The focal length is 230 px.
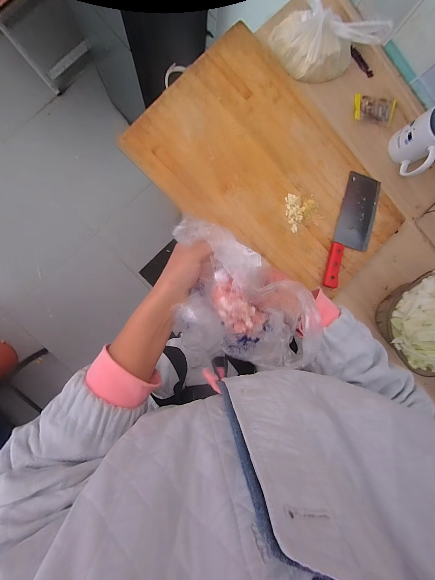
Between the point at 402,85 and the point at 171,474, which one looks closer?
the point at 171,474

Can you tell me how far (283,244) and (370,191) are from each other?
23.1cm

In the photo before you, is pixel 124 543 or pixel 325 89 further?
pixel 325 89

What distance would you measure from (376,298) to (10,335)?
151.3 centimetres

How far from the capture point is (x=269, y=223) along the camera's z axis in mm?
495

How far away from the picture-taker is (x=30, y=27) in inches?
36.52

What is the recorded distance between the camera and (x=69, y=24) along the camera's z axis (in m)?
0.973

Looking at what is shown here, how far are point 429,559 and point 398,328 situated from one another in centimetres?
45.3

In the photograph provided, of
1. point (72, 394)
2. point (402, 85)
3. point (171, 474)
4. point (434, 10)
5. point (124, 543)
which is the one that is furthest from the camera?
point (402, 85)

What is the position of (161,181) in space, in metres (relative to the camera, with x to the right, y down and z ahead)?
(-0.113, -0.220, 0.460)

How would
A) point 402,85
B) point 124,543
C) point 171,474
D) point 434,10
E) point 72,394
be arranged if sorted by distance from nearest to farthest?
1. point 124,543
2. point 171,474
3. point 72,394
4. point 434,10
5. point 402,85

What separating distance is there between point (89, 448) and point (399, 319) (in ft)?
1.884

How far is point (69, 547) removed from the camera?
0.409ft

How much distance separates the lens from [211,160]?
0.470 meters

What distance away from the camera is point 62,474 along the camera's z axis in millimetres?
190

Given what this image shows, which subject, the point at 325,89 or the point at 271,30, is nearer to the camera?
the point at 271,30

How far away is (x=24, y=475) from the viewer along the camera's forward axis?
7.43 inches

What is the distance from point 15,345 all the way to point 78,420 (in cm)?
125.1

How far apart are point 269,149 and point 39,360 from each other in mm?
1343

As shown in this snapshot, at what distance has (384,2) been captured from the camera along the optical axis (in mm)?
448

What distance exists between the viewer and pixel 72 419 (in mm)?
220

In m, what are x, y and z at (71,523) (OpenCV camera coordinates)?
(-0.087, 0.140, 0.136)

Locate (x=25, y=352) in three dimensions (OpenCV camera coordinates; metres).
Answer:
(-0.940, 0.306, 1.115)
